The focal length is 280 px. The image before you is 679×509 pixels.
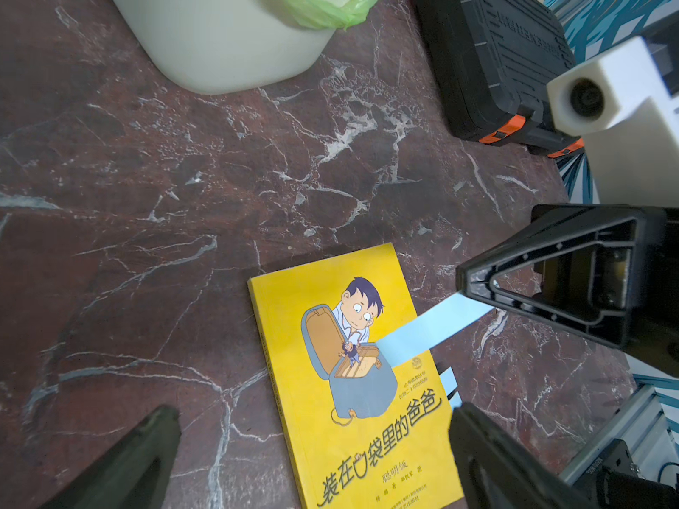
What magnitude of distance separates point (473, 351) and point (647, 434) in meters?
0.454

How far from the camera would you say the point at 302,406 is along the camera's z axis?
0.692ft

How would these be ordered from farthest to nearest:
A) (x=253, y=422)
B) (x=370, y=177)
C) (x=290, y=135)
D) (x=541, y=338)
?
(x=541, y=338)
(x=370, y=177)
(x=290, y=135)
(x=253, y=422)

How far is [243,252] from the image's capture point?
9.00 inches

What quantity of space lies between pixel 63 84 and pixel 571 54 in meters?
0.816

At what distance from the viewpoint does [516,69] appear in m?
0.426

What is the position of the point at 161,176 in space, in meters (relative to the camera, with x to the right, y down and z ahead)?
(-0.137, -0.056, 0.207)

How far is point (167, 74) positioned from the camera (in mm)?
220

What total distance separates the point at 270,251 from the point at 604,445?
21.86 inches

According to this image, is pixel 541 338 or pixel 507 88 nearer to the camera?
pixel 507 88

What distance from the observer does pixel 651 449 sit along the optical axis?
53.6 cm

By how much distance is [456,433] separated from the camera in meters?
0.096

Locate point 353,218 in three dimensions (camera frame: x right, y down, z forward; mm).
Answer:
(13, -35, 302)

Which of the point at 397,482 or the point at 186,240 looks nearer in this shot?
the point at 186,240

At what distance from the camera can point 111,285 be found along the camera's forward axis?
0.572 feet

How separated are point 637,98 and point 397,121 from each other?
264 millimetres

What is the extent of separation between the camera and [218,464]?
0.607 ft

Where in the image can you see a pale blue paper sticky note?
(432, 325)
